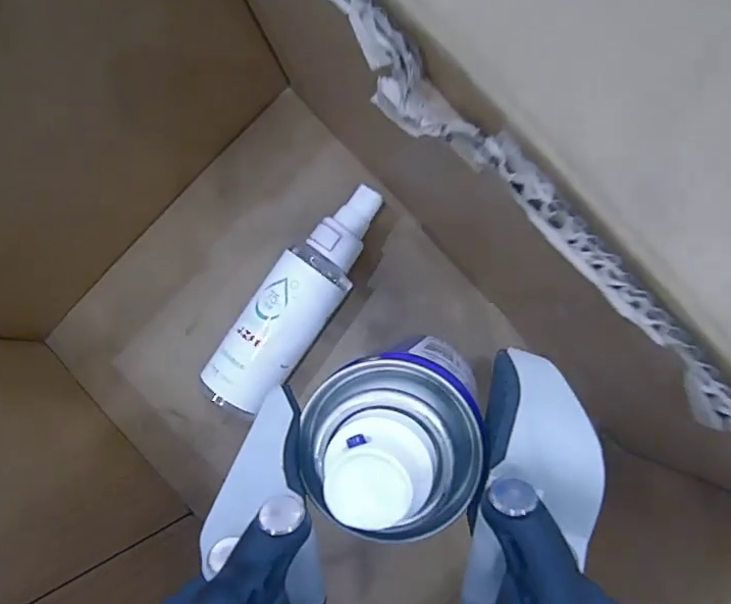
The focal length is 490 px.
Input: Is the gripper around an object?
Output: yes
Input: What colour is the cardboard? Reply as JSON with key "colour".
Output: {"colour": "brown"}
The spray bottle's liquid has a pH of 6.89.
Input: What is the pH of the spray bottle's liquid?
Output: 6.89
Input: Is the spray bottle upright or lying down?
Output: lying down
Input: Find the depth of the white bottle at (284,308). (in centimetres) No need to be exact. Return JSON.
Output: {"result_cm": 27}
